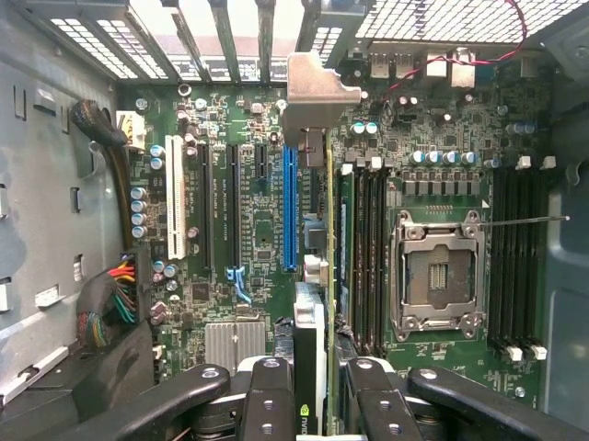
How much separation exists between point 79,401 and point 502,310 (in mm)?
290

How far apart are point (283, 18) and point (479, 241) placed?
21.8 centimetres

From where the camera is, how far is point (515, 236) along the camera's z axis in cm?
28.4

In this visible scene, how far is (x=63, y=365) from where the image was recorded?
17.5 cm

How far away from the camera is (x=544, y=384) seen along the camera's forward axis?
29.3 centimetres

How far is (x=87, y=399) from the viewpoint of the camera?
16.3 centimetres

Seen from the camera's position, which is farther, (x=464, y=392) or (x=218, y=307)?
(x=218, y=307)

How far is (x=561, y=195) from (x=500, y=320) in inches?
4.28

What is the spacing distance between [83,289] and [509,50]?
1.026 feet

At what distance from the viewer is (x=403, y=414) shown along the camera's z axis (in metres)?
0.079

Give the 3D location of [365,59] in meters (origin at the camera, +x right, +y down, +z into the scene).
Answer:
(0.050, -0.114, 0.249)

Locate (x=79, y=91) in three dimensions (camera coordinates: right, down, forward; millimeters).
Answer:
(-123, -77, 206)

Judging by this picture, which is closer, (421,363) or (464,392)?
(464,392)

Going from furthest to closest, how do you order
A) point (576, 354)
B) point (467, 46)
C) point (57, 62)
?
point (576, 354), point (467, 46), point (57, 62)

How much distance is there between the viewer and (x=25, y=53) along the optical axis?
0.528 feet

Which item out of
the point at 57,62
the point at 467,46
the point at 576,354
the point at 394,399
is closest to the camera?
the point at 394,399

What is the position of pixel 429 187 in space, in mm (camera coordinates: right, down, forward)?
(103, -28, 274)

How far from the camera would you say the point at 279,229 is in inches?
10.70

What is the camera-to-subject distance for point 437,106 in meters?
0.273

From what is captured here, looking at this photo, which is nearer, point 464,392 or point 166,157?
point 464,392

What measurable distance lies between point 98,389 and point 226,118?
0.613ft

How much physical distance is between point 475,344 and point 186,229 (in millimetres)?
245

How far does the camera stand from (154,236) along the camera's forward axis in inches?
10.39
